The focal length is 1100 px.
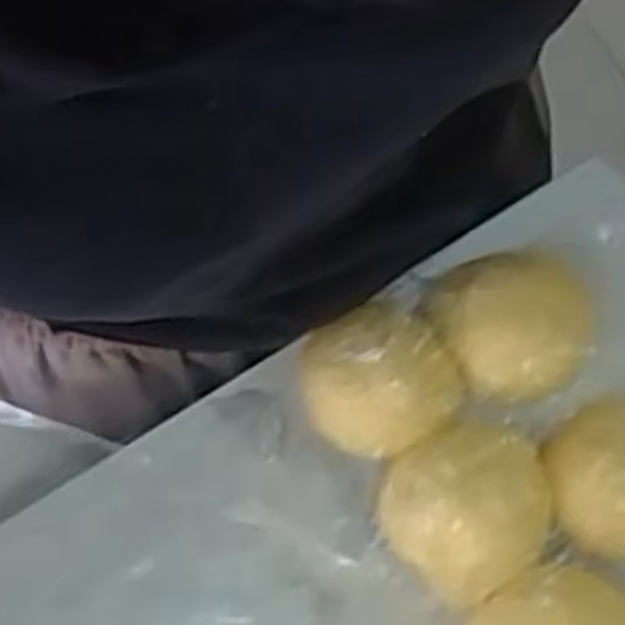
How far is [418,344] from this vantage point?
0.47 m

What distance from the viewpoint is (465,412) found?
469mm

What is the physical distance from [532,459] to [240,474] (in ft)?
0.43

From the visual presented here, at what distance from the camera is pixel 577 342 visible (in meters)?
0.47

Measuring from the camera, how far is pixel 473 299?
47.1 centimetres

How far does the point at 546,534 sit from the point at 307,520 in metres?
0.11

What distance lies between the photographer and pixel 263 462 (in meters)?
0.50

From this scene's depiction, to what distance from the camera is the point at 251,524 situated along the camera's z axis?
1.613 ft

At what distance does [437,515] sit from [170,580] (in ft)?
0.41

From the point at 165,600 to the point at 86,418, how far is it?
0.10 meters

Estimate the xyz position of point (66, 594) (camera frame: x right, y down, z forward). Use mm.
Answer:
(-110, 127, 494)

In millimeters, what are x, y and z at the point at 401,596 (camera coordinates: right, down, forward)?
(38, 122, 467)

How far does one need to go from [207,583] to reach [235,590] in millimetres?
13

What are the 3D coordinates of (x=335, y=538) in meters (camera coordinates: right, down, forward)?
(0.010, 0.100, 0.483)

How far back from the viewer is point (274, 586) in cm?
48.2

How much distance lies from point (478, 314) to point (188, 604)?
180 mm

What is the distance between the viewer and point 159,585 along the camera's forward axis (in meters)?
0.49

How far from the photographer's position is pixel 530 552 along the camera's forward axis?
0.45 metres
